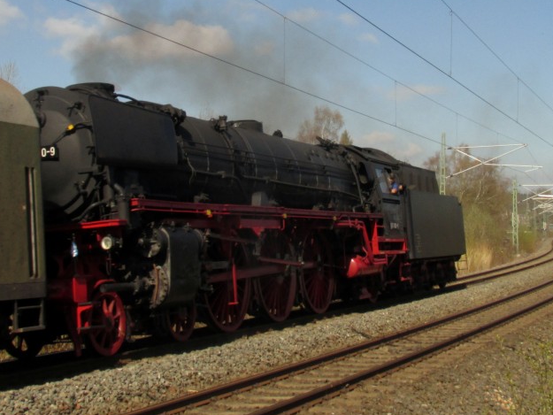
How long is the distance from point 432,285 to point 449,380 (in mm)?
13880

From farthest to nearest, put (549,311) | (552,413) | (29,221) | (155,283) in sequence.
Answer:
(549,311) → (155,283) → (29,221) → (552,413)

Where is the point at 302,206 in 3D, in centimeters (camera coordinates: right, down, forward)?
(55, -3, 1670)

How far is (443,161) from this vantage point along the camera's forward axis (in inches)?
1334

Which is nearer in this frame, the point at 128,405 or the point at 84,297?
the point at 128,405

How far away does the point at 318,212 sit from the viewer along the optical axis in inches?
639

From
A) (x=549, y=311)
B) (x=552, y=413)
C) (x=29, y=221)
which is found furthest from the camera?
(x=549, y=311)

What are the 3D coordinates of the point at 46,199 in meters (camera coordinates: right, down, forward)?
(-3.20, -0.12, 10.93)

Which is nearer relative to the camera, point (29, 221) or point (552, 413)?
point (552, 413)

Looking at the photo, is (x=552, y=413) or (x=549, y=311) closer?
(x=552, y=413)

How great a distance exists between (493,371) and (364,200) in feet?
30.4

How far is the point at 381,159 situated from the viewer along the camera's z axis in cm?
2091

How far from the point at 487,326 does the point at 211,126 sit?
6.21 metres

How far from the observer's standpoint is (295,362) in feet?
36.0

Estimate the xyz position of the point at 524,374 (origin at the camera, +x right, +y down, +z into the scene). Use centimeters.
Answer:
(320, 215, 1018)

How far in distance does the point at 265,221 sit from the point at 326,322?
2.37 metres

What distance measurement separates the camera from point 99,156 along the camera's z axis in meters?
10.8

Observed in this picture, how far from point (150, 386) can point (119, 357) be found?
6.89ft

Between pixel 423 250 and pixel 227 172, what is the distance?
9.18 metres

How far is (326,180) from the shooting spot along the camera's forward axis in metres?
17.8

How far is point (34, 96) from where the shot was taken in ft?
37.2

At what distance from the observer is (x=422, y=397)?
8.91 m

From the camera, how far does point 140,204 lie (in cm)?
1098
